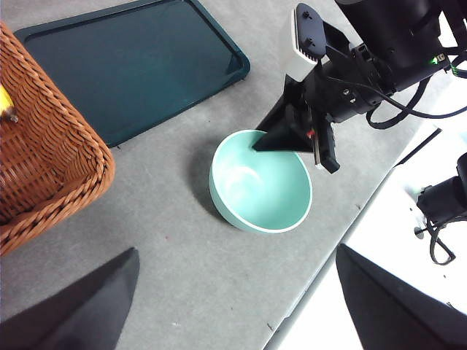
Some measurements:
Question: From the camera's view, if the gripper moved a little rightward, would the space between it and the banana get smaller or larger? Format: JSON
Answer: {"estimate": "larger"}

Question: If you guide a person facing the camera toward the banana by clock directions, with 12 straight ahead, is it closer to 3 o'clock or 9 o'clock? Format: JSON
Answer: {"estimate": "3 o'clock"}

